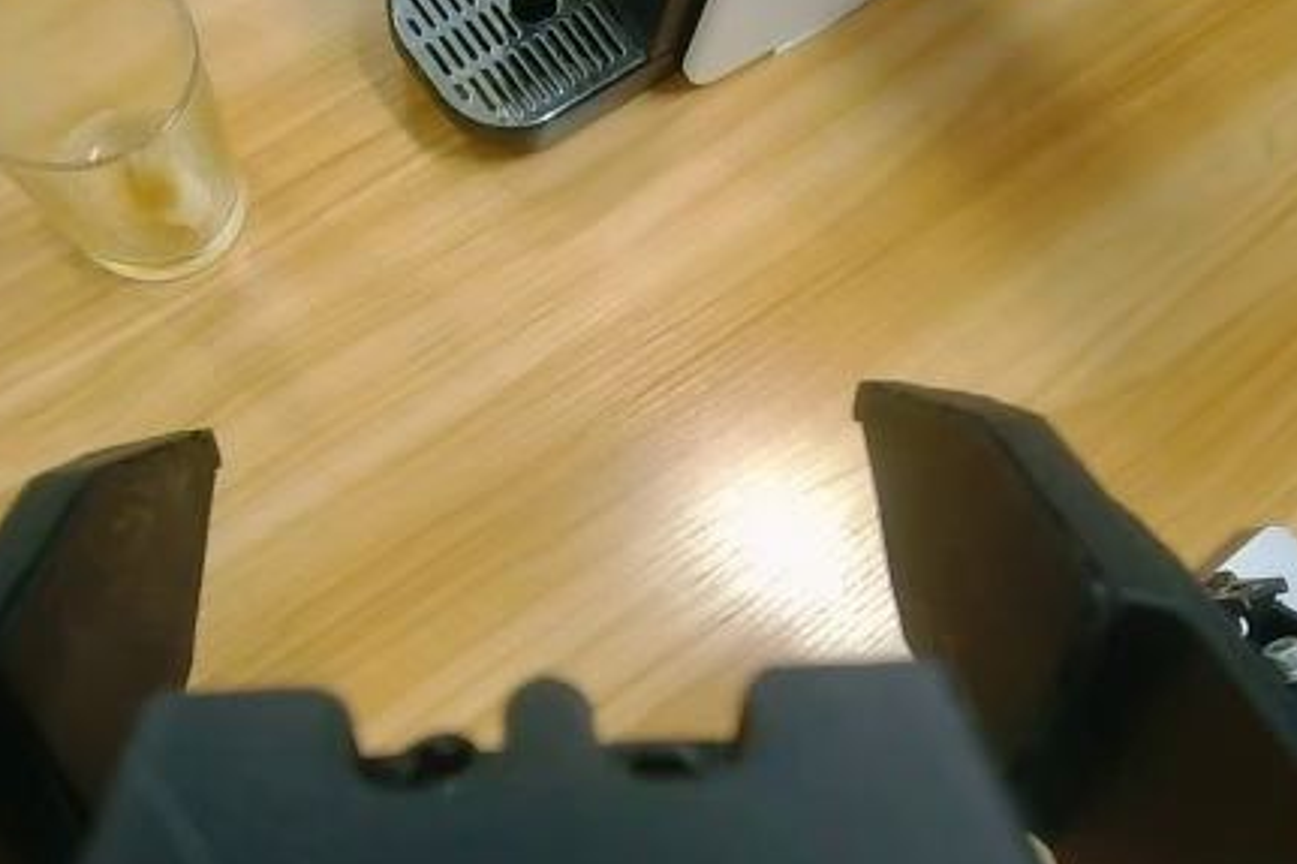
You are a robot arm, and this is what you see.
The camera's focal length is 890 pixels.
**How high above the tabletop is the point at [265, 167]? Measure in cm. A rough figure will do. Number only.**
0

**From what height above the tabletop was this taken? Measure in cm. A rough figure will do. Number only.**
32

